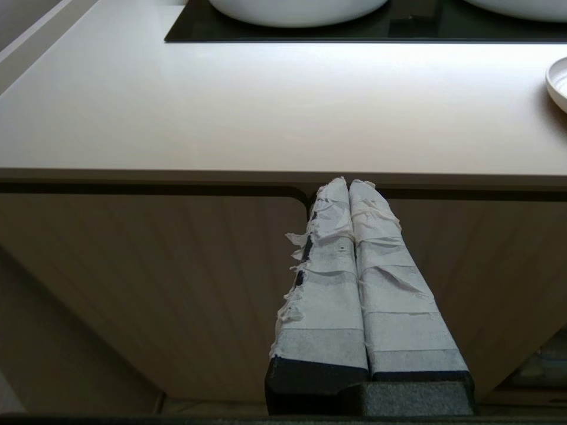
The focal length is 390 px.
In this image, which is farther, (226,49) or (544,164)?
(226,49)

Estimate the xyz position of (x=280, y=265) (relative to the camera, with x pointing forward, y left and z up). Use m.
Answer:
(0.525, 0.004, -0.072)

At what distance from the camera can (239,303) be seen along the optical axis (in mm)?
619

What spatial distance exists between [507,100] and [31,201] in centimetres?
58.0

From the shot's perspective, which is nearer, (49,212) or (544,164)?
(544,164)

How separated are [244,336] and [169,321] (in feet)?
0.442

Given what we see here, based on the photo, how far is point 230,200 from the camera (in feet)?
1.421

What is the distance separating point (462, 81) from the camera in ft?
1.588

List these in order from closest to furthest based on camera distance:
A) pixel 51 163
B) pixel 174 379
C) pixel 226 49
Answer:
pixel 51 163 → pixel 226 49 → pixel 174 379

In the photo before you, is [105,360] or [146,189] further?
[105,360]

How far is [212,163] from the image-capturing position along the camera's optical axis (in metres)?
0.411

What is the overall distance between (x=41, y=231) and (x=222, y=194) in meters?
0.256

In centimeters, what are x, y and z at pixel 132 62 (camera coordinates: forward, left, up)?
(56.1, 21.1, 21.1)

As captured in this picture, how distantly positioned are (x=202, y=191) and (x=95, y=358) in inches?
23.81

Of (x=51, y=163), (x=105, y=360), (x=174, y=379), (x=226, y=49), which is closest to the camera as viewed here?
(x=51, y=163)

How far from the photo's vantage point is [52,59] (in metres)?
0.577

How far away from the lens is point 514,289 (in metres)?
0.521

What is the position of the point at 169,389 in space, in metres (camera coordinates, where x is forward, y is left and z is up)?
(1.045, 0.303, -0.474)

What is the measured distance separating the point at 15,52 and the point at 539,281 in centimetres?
77.8

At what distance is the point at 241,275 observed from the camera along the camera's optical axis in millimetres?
552

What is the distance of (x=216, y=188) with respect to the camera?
0.431m

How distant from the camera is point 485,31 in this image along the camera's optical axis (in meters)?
0.566

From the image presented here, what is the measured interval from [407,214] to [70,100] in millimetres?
440
